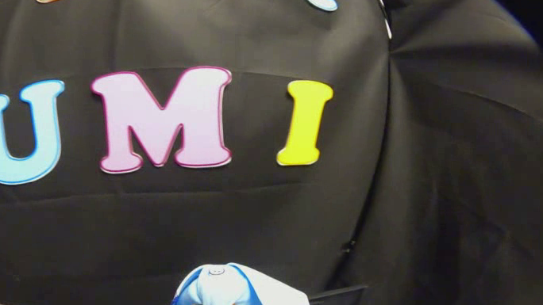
What's the as-the-crow-flies distance from the spot at 321,127 to the black cloth wall @ 177,225, in centimeters? Round it. Just the number.

57

Tell me if the black cloth wall @ 177,225 is beyond 100 cm from the camera. Return a boolean.

False

Which is nearest the camera out of the spot at 345,272 and the spot at 275,80?

spot at 275,80

If I'm looking through this camera, how far away is the spot at 385,262, in centimeters? Round it. Just the number.

86

Where along the depth axis is the spot at 135,267, counting from the camera, in centimeters? Round it. Just the number.

66

